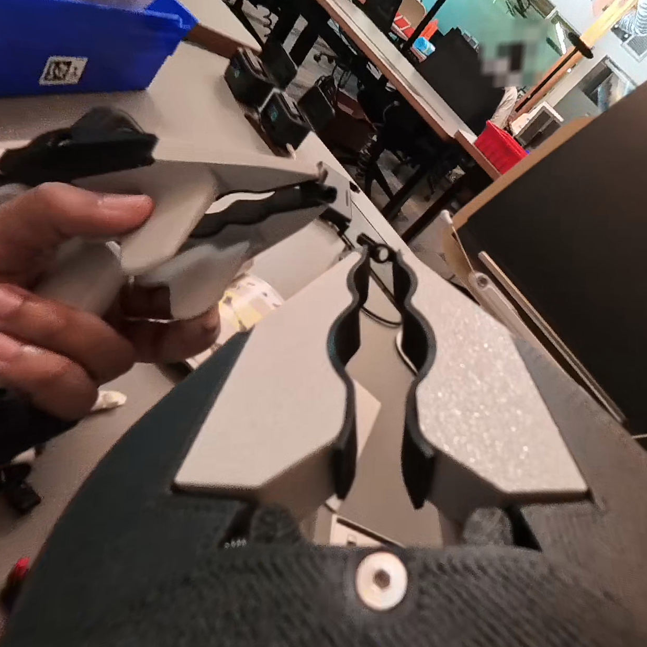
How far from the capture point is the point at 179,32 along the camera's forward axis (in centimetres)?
45.5

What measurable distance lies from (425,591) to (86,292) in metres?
0.18

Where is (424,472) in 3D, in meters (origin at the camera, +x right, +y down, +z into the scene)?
(0.018, 0.026, 0.074)

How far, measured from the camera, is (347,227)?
0.58m

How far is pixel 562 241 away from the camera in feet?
1.30

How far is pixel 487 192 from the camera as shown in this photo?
422 millimetres

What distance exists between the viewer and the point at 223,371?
0.09 meters

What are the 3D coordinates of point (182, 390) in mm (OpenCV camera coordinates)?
(-26, 12, 86)

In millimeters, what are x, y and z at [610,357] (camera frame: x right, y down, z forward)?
(283, 34, 383)

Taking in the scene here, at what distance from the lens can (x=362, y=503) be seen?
348 mm

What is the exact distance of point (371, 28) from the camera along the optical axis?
2.20 metres

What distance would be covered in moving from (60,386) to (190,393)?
109mm

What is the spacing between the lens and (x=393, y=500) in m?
0.37

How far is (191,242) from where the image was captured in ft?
0.66
